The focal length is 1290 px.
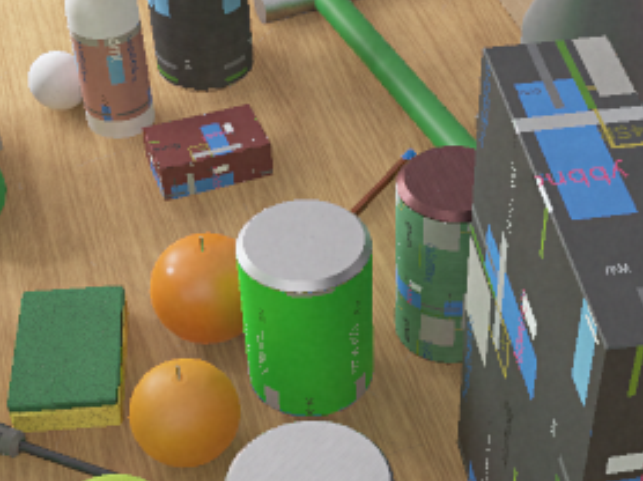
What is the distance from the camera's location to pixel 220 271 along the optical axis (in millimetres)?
761

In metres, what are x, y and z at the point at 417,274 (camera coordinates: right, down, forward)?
(0.055, 0.019, 0.735)

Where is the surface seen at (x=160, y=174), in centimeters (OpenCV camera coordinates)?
(-10.8, -4.4, 88.5)

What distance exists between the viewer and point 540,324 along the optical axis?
506 mm

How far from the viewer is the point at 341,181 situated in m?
0.911

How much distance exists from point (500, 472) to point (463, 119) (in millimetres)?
400

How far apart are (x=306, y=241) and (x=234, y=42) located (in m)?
0.314

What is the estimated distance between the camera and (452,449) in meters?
0.730

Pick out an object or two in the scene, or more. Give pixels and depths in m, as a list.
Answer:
- box [207, 151]: 0.894 m
- can [306, 306]: 0.686 m
- bottle [107, 40]: 0.900 m

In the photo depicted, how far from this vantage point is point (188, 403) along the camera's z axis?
2.277 feet

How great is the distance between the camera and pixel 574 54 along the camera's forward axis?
547 mm

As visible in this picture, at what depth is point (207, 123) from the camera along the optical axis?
91.7 centimetres

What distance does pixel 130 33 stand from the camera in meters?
0.907
